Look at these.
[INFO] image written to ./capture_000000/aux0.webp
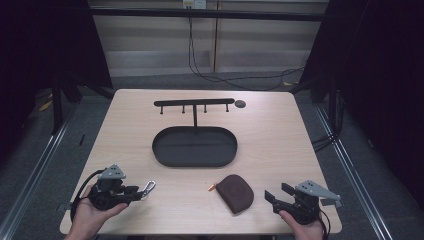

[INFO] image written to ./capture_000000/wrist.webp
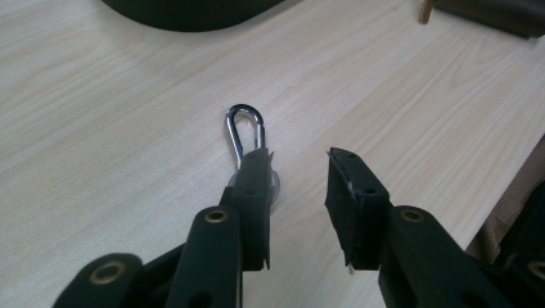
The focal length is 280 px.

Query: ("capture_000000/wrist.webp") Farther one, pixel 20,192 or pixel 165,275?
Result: Pixel 20,192
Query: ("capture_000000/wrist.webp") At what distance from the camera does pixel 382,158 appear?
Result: Approximately 179 mm
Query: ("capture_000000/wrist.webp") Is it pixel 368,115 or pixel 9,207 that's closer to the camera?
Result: Pixel 9,207
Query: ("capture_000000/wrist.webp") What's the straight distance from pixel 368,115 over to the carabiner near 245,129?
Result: Approximately 84 mm
